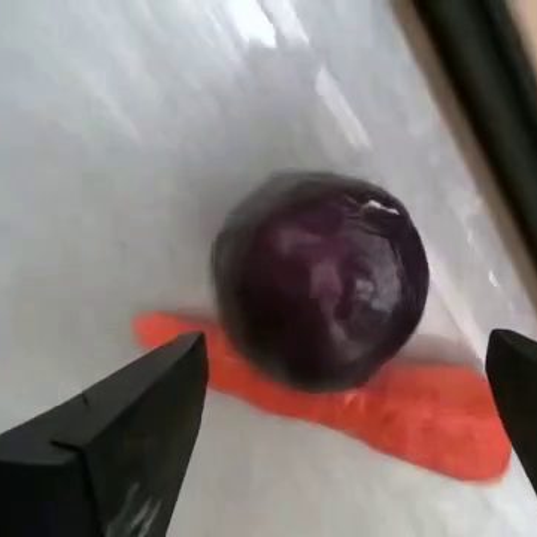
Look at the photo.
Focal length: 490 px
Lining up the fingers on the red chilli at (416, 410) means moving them 1.2 inches to the right and 2.0 inches down.
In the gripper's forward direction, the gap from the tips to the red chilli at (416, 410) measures 2.0 inches.
